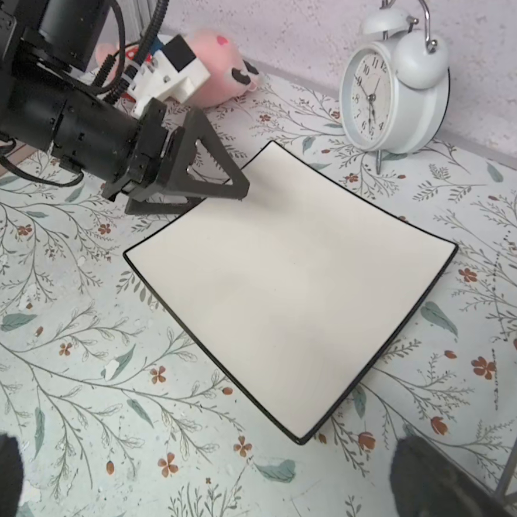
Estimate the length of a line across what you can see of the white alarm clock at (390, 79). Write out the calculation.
Physical size ≈ 12.9 cm
Edge pixels: (340, 107), (446, 48)
Apparent size = √((446 − 340)² + (107 − 48)²) = 121 px
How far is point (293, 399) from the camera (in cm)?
30.0
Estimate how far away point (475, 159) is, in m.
0.436
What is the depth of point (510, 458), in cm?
26.6
